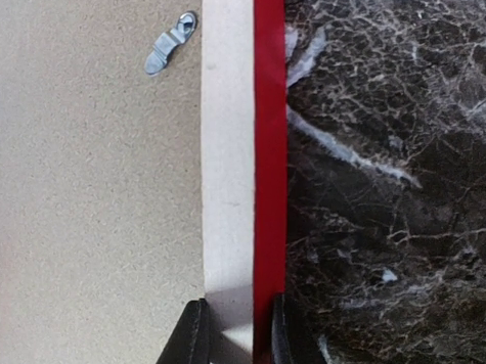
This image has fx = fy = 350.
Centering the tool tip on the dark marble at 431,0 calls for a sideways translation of 50 millimeters right.
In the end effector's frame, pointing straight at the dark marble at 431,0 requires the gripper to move up.
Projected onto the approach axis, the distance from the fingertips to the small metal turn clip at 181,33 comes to 52 millimeters.
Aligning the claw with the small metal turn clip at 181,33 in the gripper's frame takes 20 millimeters left and 70 millimeters up.
